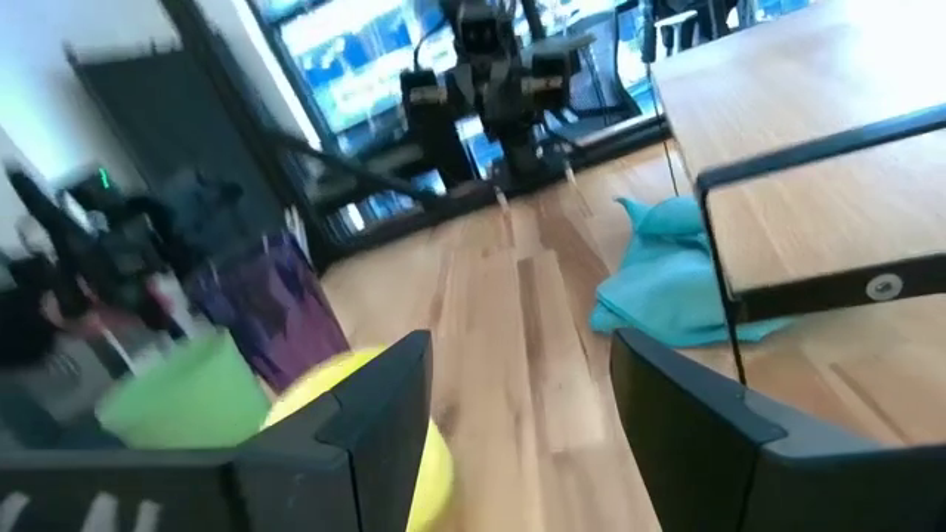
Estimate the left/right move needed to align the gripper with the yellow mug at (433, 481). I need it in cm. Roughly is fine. 4 cm left
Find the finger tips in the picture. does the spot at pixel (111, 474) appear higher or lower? lower
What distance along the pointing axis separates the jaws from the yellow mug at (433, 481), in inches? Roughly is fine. 5 in
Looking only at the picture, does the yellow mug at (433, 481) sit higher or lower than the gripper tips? lower
